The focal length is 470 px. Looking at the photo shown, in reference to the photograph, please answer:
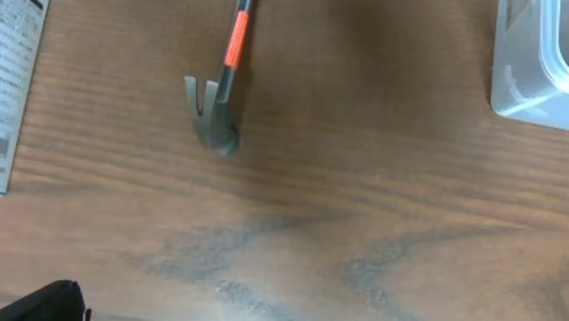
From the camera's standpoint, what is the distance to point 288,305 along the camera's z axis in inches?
10.63

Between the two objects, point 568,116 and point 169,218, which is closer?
point 568,116

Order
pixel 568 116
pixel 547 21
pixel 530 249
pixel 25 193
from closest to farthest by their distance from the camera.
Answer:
pixel 547 21 → pixel 568 116 → pixel 530 249 → pixel 25 193

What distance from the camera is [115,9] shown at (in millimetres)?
299

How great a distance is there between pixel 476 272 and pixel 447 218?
0.04m

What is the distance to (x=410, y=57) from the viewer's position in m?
0.29

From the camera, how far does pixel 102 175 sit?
0.937ft

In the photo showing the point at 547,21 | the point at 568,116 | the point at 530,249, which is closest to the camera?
the point at 547,21

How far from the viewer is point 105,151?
287 millimetres

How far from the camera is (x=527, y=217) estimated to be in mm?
268

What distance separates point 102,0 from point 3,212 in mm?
135

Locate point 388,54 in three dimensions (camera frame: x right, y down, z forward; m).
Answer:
(0.065, -0.066, 0.287)

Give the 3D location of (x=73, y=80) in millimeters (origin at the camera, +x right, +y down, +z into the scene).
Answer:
(-123, -48, 294)

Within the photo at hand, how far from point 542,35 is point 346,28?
5.05 inches

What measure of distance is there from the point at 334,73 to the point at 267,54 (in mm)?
43

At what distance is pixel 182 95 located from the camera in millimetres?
290

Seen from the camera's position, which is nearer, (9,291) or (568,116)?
(568,116)

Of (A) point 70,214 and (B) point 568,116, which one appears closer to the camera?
(B) point 568,116

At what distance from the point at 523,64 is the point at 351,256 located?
5.49 inches

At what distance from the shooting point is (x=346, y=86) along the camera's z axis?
28.5 centimetres

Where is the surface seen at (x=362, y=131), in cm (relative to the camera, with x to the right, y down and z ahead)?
(4.7, -1.8, 28.1)

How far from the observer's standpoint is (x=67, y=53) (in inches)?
11.68

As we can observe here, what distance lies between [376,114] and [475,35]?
0.274 feet
